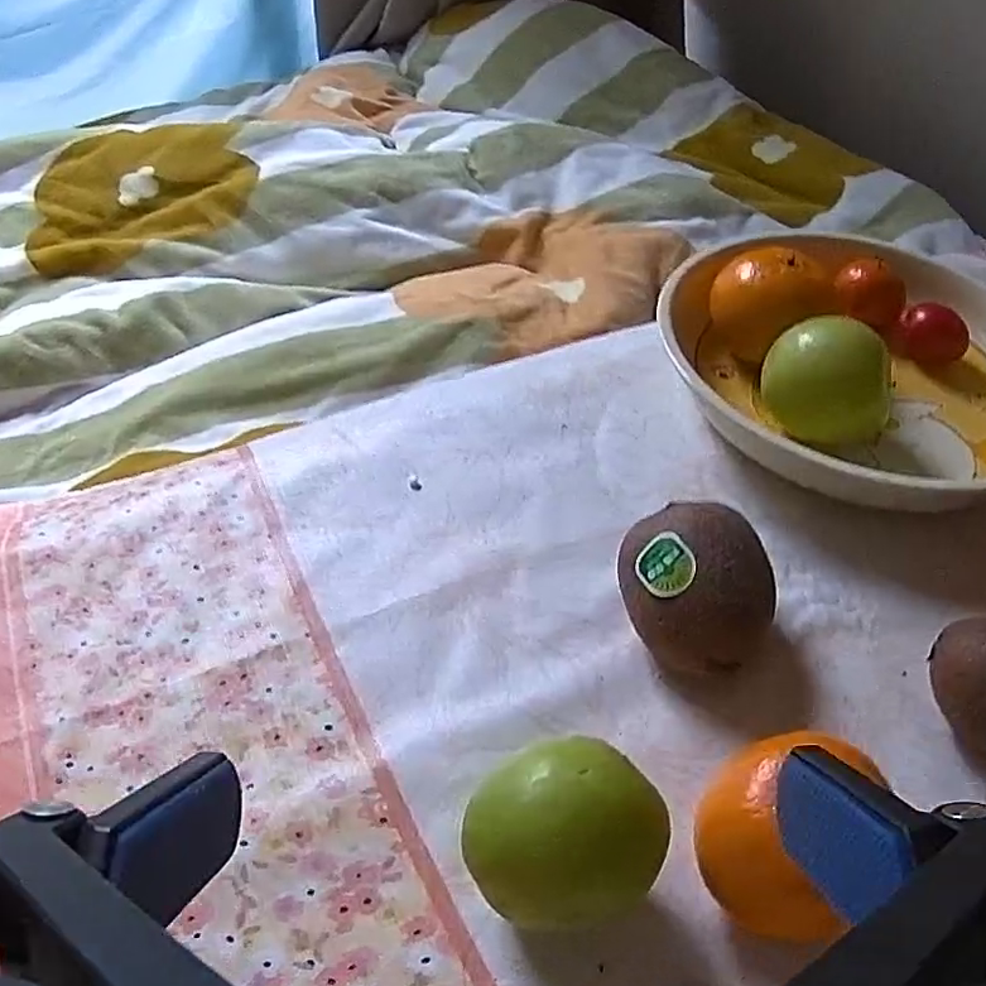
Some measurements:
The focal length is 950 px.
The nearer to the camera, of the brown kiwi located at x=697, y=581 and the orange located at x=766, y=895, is the orange.
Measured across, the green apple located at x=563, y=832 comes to two inches.
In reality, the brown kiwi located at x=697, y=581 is two inches wide.
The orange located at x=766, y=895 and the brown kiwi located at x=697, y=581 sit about four inches from each other.
